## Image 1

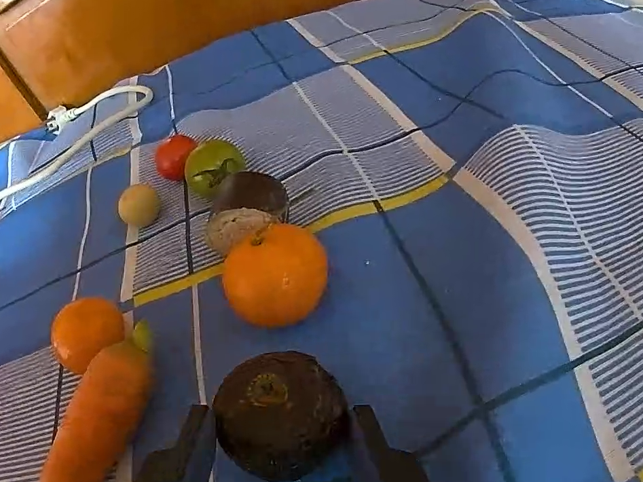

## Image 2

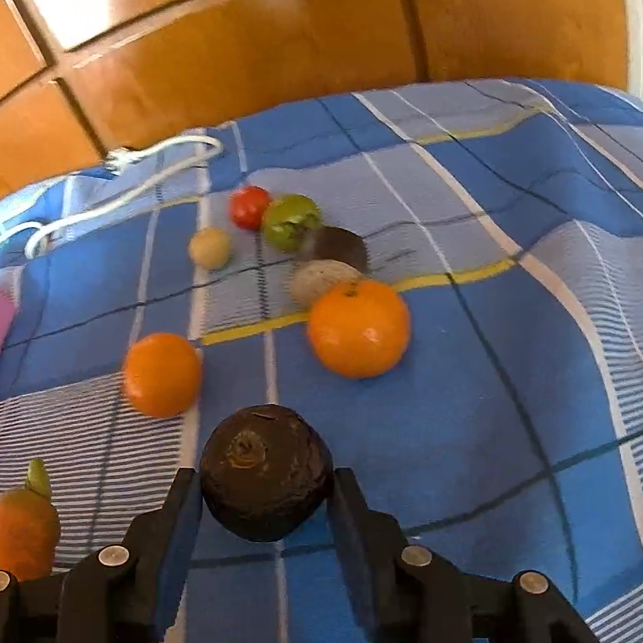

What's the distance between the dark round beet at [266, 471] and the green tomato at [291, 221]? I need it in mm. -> 142
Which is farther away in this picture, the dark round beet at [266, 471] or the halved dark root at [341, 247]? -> halved dark root
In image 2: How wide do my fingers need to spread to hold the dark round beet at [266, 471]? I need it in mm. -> 40
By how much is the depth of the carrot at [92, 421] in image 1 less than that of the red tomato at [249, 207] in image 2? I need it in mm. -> 103
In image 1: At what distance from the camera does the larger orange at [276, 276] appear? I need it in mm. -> 147
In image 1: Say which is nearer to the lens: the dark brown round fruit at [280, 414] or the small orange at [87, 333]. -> dark brown round fruit
